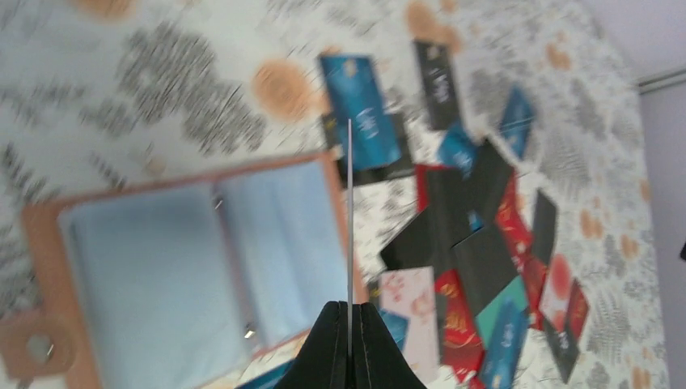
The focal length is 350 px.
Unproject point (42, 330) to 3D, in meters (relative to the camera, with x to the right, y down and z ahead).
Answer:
(-0.125, 0.056, 0.143)

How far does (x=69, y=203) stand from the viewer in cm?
15.5

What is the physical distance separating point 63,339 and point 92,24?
0.478 ft

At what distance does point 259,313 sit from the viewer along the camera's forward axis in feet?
0.62

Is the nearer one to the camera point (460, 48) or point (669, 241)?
point (460, 48)

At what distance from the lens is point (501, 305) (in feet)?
1.09

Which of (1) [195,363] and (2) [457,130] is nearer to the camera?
(1) [195,363]

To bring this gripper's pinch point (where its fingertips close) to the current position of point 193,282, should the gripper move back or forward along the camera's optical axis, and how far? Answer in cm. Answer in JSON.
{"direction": "forward", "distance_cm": 7.9}

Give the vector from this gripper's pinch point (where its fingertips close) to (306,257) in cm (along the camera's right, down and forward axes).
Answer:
(-2.5, 0.4, 11.4)

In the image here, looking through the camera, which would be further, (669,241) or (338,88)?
(669,241)

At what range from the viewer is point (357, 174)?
253 mm

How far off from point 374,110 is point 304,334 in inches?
6.56

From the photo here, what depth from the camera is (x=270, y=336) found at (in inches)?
7.65

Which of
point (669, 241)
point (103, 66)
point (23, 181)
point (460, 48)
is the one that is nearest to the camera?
point (23, 181)

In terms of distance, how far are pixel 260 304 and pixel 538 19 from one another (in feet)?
1.70

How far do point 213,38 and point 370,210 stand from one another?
14.9cm

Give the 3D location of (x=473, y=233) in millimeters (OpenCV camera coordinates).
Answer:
(119, 37, 322)

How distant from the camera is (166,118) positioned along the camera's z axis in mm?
183

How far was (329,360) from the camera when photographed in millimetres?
63

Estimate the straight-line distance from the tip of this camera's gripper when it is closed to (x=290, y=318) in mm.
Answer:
114

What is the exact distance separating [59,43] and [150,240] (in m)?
0.10

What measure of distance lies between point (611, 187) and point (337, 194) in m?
0.54

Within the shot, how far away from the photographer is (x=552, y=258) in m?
0.40

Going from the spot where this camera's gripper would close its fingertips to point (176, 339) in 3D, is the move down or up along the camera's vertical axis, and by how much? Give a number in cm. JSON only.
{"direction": "down", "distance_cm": 3.6}

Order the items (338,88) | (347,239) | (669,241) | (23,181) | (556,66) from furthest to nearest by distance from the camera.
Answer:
(669,241) > (556,66) > (338,88) > (347,239) > (23,181)

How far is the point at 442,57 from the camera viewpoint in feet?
1.09

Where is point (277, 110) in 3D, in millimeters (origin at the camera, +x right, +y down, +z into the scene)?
(-42, -53, 223)
